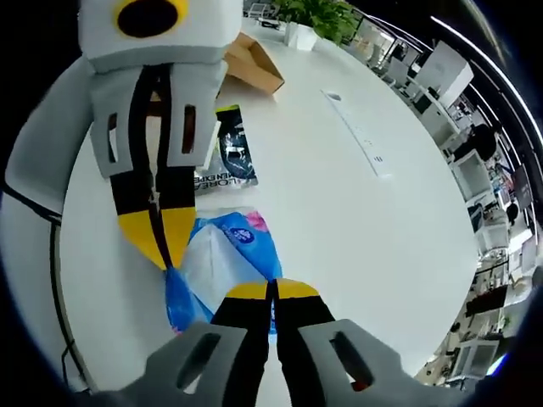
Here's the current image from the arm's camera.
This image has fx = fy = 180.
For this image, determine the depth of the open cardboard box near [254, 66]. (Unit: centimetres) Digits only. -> 23.4
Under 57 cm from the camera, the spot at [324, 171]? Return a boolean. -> true
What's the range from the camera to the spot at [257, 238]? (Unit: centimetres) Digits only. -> 15.0
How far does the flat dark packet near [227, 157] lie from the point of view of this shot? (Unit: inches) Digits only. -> 9.2
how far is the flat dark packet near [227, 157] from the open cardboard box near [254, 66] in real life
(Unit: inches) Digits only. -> 6.5
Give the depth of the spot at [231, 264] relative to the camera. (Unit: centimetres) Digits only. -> 13.1
